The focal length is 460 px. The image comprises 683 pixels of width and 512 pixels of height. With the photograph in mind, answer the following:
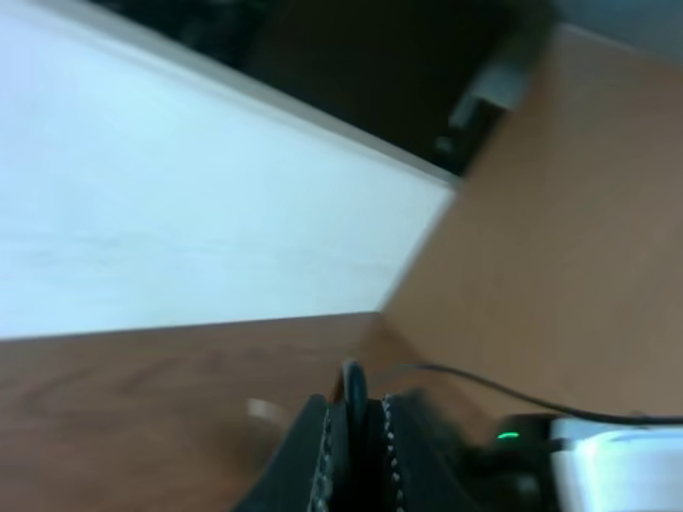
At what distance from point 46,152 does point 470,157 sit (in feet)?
2.78

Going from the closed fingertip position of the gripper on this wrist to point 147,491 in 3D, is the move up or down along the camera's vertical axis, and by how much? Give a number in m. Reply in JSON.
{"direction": "down", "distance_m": 0.204}

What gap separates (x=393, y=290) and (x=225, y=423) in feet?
2.10

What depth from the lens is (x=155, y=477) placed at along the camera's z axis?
19.23 inches

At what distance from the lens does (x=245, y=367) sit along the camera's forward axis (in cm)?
72.1

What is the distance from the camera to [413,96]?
87.4 cm

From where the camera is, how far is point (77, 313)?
23.36 inches

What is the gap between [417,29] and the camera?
0.80 meters

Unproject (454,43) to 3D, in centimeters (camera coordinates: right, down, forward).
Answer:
(21.9, -41.0, 88.0)

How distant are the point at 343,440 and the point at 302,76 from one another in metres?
0.68

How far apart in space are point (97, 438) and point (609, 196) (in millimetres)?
917

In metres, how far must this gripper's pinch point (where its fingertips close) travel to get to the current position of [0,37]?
0.47

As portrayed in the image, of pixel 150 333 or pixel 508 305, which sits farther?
pixel 508 305

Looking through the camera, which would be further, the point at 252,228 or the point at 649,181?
the point at 649,181

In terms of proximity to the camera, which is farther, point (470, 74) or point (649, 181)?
point (470, 74)

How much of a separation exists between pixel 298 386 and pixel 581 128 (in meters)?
0.74

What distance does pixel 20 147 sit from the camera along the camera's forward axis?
1.472 ft

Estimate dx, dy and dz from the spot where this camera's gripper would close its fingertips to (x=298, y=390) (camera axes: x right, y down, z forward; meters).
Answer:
(-0.071, 0.180, 0.642)

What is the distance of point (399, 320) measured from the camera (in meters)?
1.15

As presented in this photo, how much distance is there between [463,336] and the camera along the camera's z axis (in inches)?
41.28

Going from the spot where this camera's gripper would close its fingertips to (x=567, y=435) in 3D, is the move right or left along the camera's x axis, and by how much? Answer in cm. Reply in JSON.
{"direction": "right", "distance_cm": 15.7}

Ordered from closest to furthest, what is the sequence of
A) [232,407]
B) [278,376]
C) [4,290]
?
[4,290]
[232,407]
[278,376]

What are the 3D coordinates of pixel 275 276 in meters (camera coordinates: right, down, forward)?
(-0.116, 0.036, 0.826)

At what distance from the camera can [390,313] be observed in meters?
1.16

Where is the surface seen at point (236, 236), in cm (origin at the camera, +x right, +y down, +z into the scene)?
(-15.7, -2.9, 70.7)

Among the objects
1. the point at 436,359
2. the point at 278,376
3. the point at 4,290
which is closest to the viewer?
the point at 4,290

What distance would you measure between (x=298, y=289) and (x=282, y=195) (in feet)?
0.76
